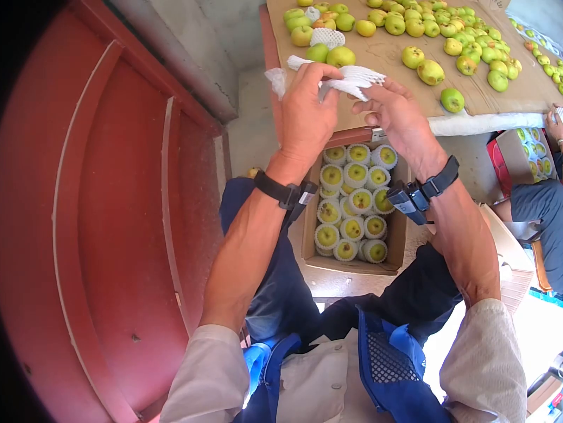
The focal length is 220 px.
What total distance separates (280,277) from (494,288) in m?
0.364

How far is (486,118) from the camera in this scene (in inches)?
12.27

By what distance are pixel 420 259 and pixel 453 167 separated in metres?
0.206

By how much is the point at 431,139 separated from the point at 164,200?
576mm

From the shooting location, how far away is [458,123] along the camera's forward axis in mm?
334

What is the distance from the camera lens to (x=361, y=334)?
11.10 inches

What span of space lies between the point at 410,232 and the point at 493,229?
32.2 cm

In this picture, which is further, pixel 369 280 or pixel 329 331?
pixel 369 280

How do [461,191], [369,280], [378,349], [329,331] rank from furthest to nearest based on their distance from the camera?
[369,280]
[329,331]
[378,349]
[461,191]

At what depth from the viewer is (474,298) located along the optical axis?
0.659ft

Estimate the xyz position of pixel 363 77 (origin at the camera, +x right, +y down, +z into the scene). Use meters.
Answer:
(0.107, -0.189, 0.244)

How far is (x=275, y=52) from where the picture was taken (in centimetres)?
49.6

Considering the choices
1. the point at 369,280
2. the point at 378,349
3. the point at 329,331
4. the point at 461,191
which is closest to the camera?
the point at 461,191

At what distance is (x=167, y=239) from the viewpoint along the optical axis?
0.486m

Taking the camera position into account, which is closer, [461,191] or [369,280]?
[461,191]

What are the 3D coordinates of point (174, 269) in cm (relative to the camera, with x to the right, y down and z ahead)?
(-26.6, 13.6, 47.0)

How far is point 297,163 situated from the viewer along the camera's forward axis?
275 mm

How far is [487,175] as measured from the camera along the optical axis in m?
0.632

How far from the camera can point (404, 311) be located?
342 millimetres

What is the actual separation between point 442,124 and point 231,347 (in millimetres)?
562

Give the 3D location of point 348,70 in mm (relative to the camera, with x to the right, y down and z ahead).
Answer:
(90, -209, 258)

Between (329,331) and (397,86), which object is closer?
(397,86)

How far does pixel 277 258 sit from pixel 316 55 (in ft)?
1.499
